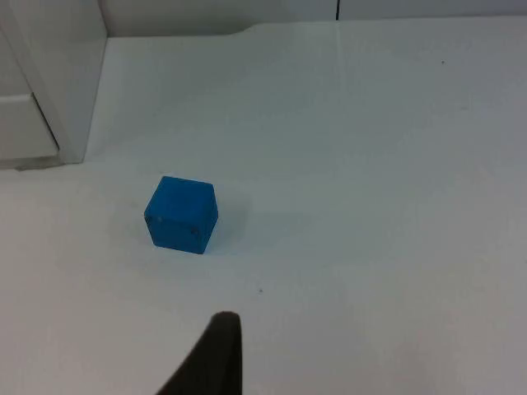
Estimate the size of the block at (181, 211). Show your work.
True span ≈ 6.7 cm
Endpoints: (174, 248), (188, 179)
Span in the image = sqrt((188 - 174)^2 + (248 - 179)^2) = 70 px
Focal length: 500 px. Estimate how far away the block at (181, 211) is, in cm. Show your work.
Distance = focal length * true span / span in the image = 500 * 6.7 / 70 = 47.9 cm
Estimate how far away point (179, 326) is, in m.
0.428
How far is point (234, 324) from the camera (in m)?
0.109
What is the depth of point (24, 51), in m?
0.438
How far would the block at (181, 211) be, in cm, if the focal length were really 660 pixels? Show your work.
Distance = focal length * true span / span in the image = 660 * 6.7 / 70 = 63.2 cm
